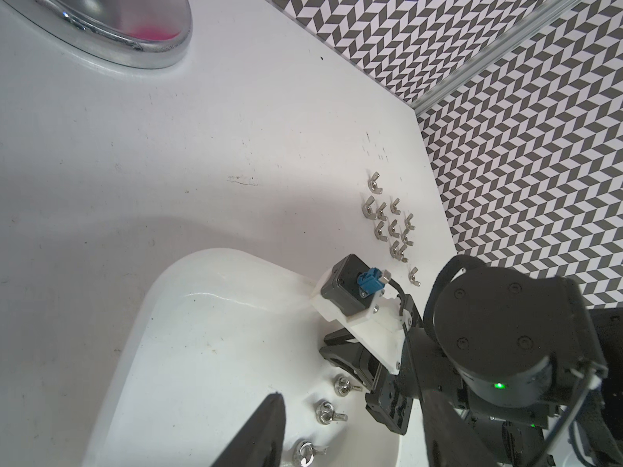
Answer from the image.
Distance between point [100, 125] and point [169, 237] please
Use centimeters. 9.5 centimeters
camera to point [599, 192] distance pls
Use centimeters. 52.3 centimeters
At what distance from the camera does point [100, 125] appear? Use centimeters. 23.0 centimeters
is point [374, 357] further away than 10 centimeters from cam yes
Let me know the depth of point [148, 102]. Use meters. 0.261 meters
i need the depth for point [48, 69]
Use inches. 8.7 inches
